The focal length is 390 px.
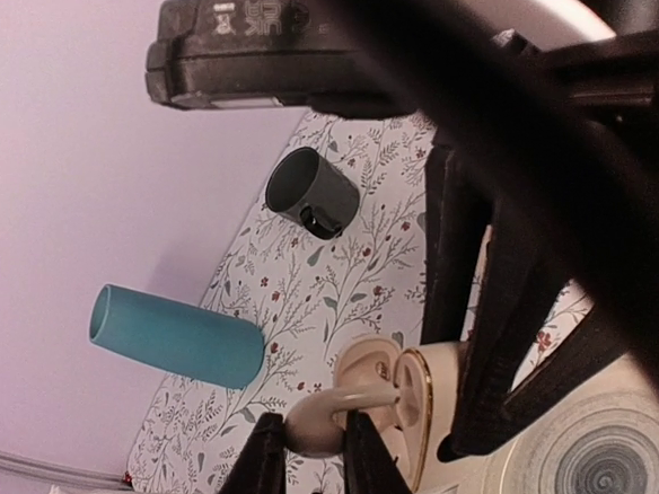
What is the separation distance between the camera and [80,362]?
545 millimetres

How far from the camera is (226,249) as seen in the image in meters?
0.661

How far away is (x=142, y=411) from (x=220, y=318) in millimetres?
363

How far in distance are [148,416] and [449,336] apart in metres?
0.716

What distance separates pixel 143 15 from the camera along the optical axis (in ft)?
1.506

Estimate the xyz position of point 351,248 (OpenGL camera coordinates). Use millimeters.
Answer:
(27, -2, -466)

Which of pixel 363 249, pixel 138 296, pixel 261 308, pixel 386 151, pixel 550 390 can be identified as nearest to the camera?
pixel 550 390

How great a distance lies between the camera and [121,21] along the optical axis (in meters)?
0.442

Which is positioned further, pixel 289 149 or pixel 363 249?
pixel 289 149

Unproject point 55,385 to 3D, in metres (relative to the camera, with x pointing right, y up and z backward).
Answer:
(-0.470, -0.246, -0.522)

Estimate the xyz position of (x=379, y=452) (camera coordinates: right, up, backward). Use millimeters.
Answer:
(11, -44, -74)

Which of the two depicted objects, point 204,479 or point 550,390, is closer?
point 550,390

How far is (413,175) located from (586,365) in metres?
0.379

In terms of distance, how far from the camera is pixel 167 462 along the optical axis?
1.775 ft

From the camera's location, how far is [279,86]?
62mm

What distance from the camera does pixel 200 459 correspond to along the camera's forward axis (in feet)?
1.620

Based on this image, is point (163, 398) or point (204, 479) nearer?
point (204, 479)

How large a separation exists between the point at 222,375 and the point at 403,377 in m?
0.399

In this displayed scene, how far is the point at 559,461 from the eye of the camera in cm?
22.0

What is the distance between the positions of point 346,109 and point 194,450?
591 mm

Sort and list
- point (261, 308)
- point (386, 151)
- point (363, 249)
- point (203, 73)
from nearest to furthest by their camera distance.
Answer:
point (203, 73), point (363, 249), point (386, 151), point (261, 308)

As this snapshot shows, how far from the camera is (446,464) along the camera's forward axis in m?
0.097

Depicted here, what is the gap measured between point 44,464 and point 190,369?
0.480 m
